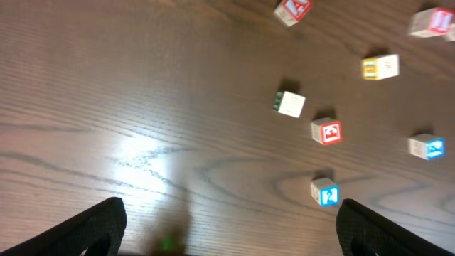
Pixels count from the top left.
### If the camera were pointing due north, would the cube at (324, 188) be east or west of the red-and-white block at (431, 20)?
west

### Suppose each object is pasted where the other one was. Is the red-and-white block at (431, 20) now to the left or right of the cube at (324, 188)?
left

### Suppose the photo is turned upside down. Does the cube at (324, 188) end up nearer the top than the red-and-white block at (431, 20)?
yes

